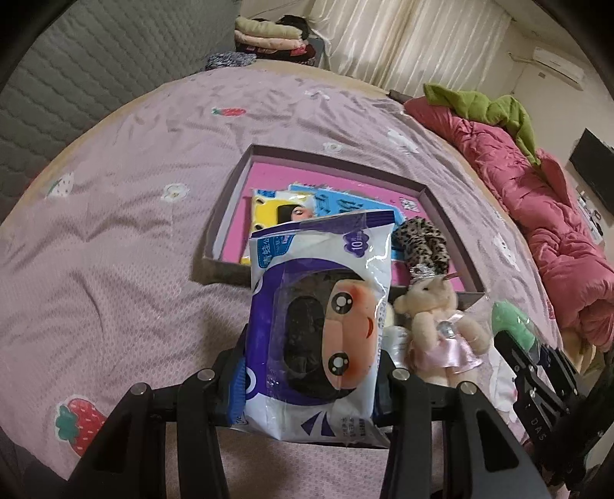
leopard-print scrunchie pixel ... [422, 242]
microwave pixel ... no microwave in this image
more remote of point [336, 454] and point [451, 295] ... point [451, 295]
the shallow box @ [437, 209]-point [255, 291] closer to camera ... point [255, 291]
